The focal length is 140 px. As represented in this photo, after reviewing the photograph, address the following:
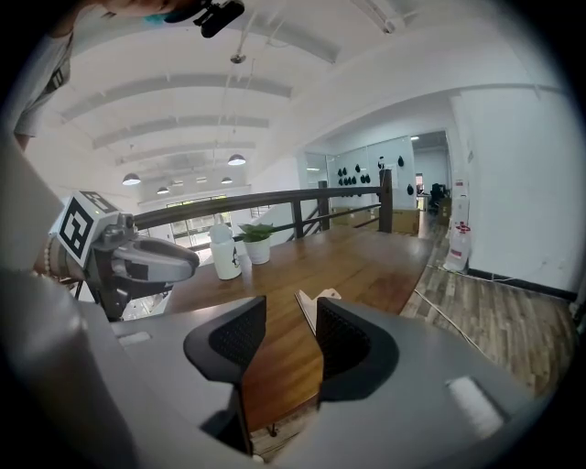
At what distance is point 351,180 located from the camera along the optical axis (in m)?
4.090

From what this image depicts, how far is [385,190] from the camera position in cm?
165.3

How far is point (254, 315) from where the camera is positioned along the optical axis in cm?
8.0

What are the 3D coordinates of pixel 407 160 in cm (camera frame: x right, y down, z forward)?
(284.6, -166.0, 257.5)

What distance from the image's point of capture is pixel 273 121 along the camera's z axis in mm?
3763

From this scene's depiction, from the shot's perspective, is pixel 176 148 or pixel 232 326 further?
pixel 176 148

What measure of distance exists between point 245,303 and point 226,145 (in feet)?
18.476

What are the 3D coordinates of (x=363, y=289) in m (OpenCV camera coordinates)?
(0.181, 0.150, 0.305)

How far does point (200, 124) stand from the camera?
291.6 cm

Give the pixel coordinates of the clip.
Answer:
(315,301)

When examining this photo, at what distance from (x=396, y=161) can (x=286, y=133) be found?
3031 mm

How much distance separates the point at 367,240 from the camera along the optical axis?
0.619 meters

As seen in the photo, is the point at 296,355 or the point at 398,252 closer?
the point at 296,355

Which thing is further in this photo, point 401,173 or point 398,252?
point 401,173

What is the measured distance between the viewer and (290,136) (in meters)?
3.244

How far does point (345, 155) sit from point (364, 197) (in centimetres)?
156.1

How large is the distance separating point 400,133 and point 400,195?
1.552 meters

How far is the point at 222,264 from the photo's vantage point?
41.6 cm
